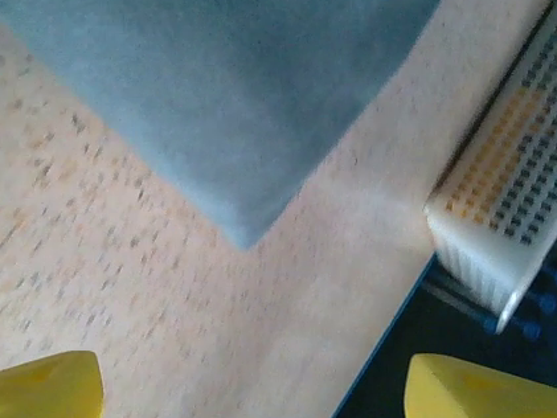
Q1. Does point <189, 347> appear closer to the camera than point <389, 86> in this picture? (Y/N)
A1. Y

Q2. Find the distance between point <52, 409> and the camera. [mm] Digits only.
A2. 73

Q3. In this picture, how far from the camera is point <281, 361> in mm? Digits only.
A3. 389

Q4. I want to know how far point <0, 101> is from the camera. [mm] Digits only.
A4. 127

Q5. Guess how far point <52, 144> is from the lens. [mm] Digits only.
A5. 145

